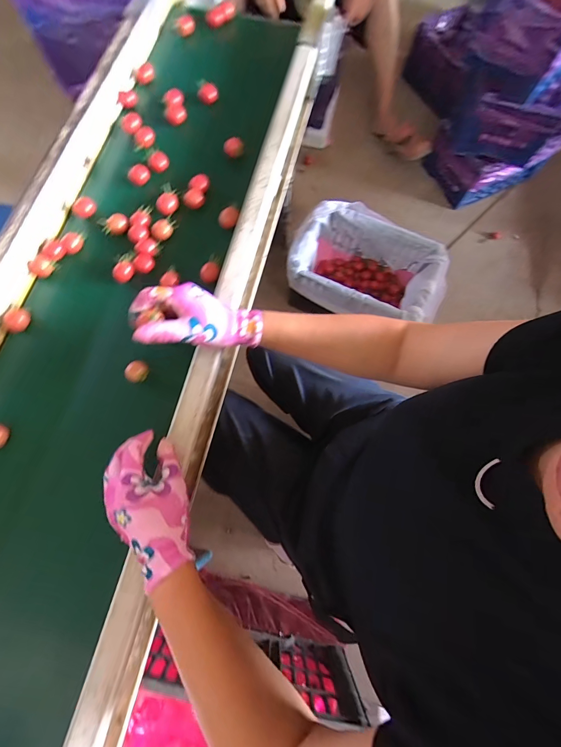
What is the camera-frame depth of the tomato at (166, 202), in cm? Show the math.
Opposite edges: (167, 191), (167, 217)
Actual size across the line of sight ≈ 4.2 cm
Size in the image = 217 − 191 = 26 px
Focal length ≈ 320 px
Depth = focal length × actual size ÷ size in the image = 320 × 4.2 ÷ 26 = 51.7 cm
